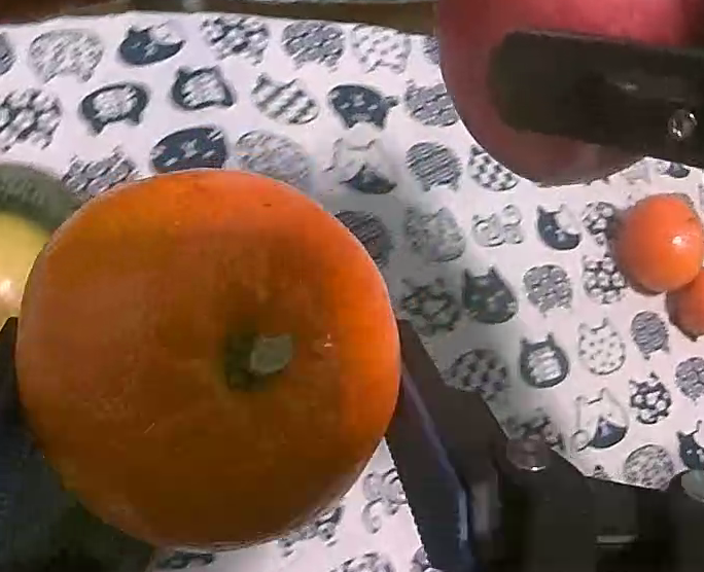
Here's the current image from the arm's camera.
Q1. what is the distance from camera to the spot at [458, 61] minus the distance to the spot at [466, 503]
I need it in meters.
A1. 0.041

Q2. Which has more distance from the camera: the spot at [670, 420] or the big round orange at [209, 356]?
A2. spot at [670, 420]

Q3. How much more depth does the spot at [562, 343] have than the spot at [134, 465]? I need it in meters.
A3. 0.294

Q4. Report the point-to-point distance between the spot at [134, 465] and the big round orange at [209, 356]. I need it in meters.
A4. 0.019

